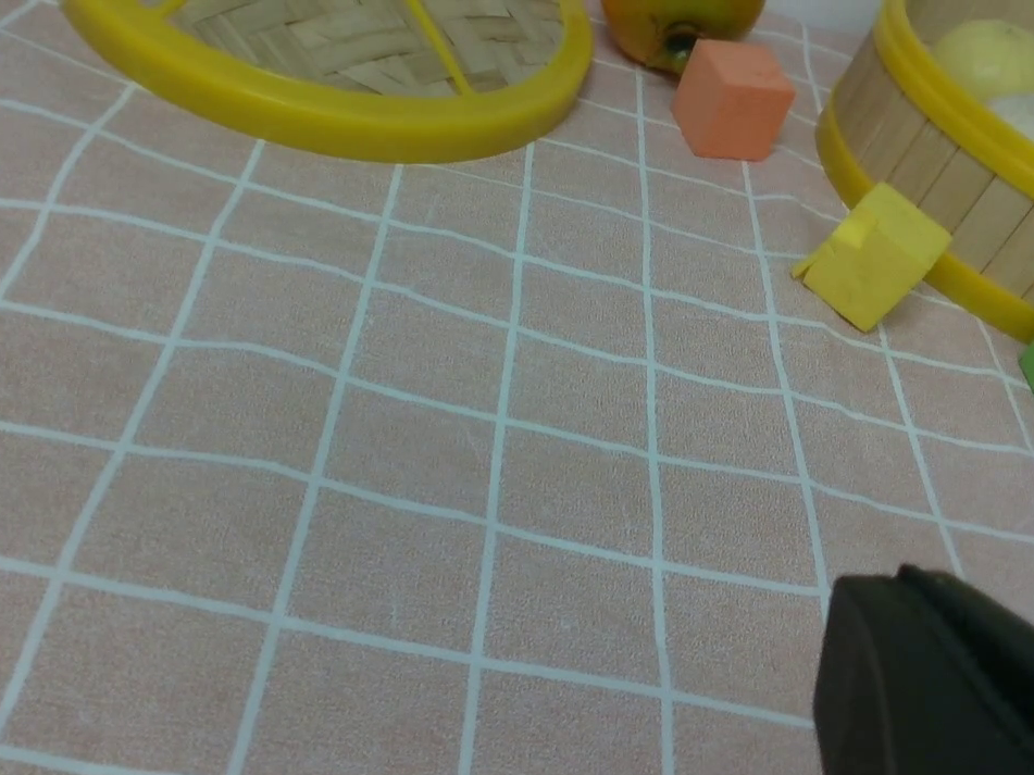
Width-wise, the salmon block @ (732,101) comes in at 4.7 centimetres.
